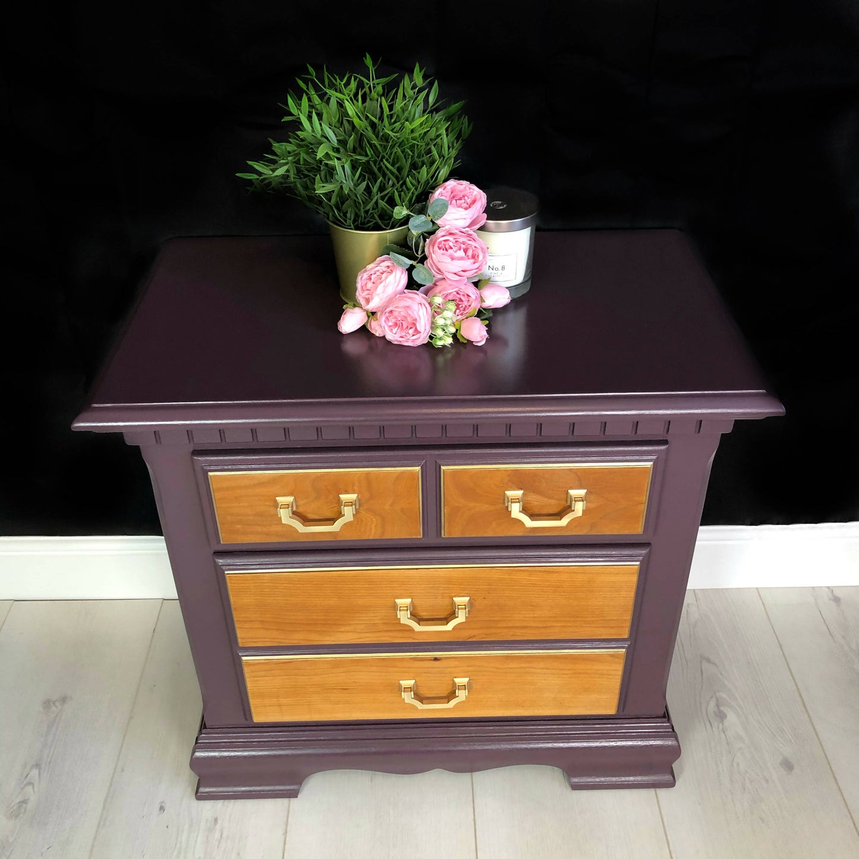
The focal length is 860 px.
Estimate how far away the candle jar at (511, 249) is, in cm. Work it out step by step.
Endpoints: (523, 190), (512, 297)
Physical span ≈ 14.9 cm
Span in pixels = √((523 - 512)² + (297 - 190)²) = 108 px
Depth = focal length × physical span / span in pixels = 860 × 14.9 / 108 = 118.6 cm
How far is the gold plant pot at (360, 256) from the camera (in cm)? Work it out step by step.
Endpoints: (354, 229), (354, 302)
Physical span ≈ 9.7 cm
Span in pixels = 302 - 229 = 73 px
Depth = focal length × physical span / span in pixels = 860 × 9.7 / 73 = 114.3 cm
